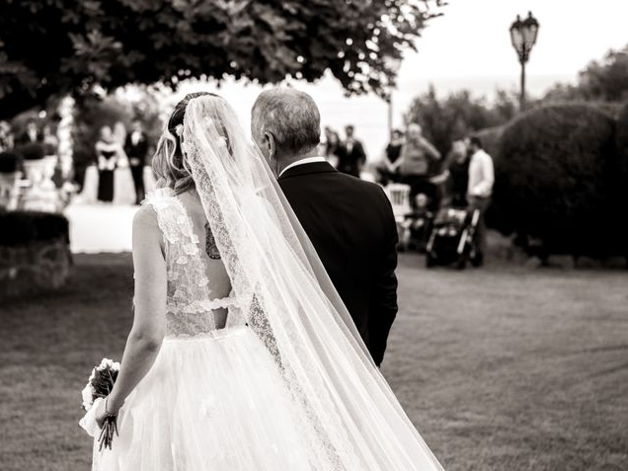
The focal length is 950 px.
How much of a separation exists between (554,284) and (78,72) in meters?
7.40

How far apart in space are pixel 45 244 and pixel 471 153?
23.9 ft

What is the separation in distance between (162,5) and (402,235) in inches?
371

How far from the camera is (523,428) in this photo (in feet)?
21.0

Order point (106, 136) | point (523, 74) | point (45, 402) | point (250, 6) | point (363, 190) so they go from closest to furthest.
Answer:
point (363, 190) < point (45, 402) < point (250, 6) < point (523, 74) < point (106, 136)

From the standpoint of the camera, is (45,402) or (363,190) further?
(45,402)

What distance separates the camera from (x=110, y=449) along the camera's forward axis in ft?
11.1

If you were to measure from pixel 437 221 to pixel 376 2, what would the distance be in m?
5.80

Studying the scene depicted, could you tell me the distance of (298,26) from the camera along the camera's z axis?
9366 millimetres

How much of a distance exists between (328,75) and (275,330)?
804 centimetres

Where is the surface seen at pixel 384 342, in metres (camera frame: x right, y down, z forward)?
(0.30, 0.46, 4.05)

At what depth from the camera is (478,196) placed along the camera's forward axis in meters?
14.9

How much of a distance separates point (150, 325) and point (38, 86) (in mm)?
7127

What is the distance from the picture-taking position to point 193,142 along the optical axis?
3.33 m

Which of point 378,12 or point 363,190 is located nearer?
point 363,190

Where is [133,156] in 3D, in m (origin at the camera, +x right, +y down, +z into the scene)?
(-4.64, -2.04, 24.44)

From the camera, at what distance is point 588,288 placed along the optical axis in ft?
42.1

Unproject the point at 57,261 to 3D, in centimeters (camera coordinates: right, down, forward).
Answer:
(-329, 33, 1220)

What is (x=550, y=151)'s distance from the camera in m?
14.8

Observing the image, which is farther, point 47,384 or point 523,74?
point 523,74

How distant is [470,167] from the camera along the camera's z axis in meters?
15.2

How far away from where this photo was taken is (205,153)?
332cm

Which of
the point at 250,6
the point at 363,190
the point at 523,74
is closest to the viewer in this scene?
the point at 363,190
